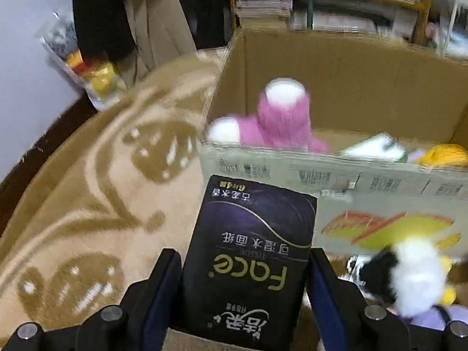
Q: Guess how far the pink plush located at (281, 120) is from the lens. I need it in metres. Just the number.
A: 0.155
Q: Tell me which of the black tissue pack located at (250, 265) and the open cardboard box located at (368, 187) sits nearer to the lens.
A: black tissue pack
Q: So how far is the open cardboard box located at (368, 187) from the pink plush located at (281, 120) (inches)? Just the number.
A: 2.3
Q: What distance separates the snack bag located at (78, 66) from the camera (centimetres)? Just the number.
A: 85.5
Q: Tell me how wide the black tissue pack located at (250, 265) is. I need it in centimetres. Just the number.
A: 4.5
